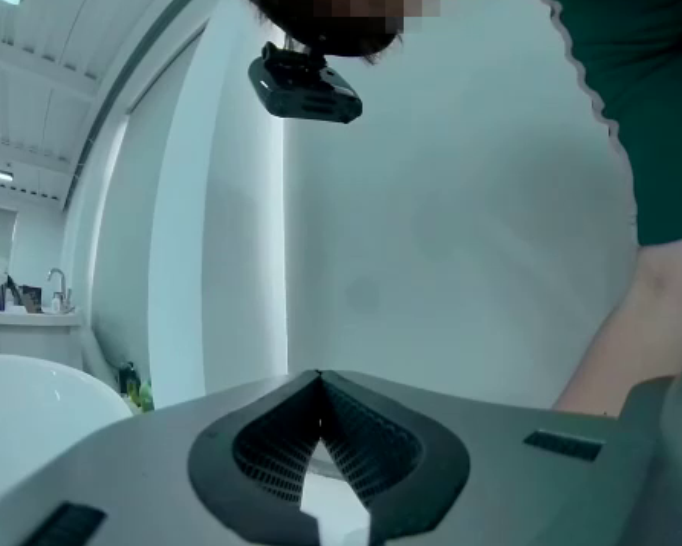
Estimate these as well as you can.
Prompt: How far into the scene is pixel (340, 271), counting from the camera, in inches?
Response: Estimated at 15.5in.

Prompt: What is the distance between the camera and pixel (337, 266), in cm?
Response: Estimated at 39.7cm.

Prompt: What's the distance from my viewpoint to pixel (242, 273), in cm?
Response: I'd say 36.9cm.

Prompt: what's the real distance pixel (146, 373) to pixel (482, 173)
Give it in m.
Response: 1.134m or so.

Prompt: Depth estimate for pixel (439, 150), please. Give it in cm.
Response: Roughly 34.0cm.

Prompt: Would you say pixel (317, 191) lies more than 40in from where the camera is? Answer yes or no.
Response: no

